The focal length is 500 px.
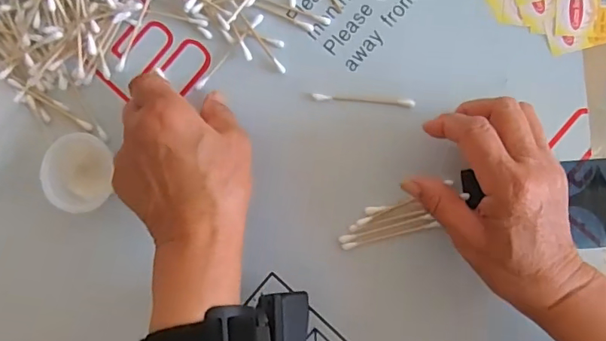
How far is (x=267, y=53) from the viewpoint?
0.365 meters

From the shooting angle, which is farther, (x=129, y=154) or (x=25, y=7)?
(x=25, y=7)

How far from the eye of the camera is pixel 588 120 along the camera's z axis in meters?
0.325

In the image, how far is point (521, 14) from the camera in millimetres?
333

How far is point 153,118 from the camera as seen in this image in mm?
302

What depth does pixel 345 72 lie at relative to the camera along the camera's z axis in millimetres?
360

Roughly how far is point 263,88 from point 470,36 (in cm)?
15.5

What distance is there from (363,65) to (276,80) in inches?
2.54

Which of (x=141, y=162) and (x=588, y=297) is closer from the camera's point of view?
(x=588, y=297)

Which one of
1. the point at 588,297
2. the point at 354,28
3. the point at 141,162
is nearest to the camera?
the point at 588,297

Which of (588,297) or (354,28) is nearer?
(588,297)

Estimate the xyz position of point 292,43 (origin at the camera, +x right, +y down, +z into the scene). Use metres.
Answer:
(-0.007, -0.094, 0.364)

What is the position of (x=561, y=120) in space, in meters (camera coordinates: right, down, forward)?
(0.181, -0.035, 0.329)

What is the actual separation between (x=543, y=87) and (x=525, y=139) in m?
0.076

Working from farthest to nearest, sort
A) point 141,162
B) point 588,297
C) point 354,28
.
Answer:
point 354,28 > point 141,162 > point 588,297

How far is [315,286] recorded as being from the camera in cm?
37.0

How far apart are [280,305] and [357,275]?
72 millimetres

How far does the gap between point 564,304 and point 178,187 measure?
22.9 centimetres

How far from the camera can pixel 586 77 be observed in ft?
1.070

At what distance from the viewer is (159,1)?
1.248ft

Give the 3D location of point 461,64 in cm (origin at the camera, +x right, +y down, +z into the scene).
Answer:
(11.4, -7.6, 34.2)

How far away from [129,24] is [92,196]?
0.430 feet

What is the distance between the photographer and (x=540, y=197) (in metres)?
0.270
